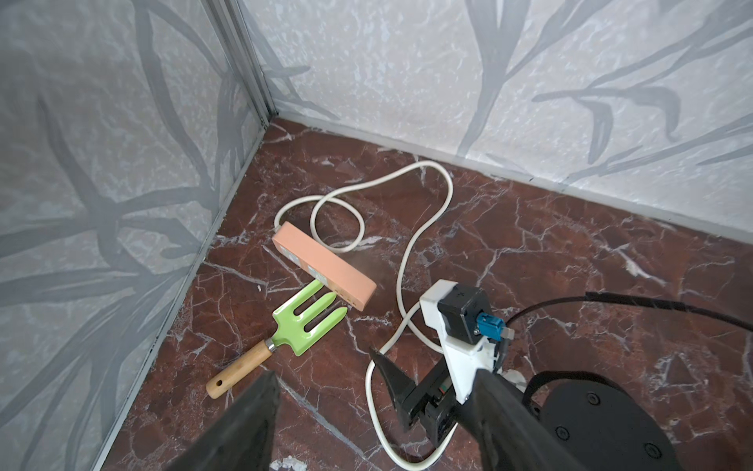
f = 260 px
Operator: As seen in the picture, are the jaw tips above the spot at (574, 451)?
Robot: Yes.
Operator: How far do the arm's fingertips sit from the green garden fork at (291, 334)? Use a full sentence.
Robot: The green garden fork at (291, 334) is located 12.0 inches from the end effector's fingertips.
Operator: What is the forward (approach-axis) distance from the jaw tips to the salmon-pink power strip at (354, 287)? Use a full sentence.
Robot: Moving straight along its axis, the tool tip reaches the level of the salmon-pink power strip at (354, 287) after 8.6 inches.
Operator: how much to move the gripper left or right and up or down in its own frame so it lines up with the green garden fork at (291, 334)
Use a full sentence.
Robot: To center the green garden fork at (291, 334) on the tool axis, the gripper moves 4.6 inches left and 7.6 inches down.
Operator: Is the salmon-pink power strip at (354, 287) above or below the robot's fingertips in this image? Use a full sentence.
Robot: The salmon-pink power strip at (354, 287) appears above the robot's fingertips in the image.
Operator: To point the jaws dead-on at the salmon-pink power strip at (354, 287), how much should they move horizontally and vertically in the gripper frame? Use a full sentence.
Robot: The in-plane displacement from the gripper axis to the salmon-pink power strip at (354, 287) amounts to 1.1 inches left and 5.0 inches down.
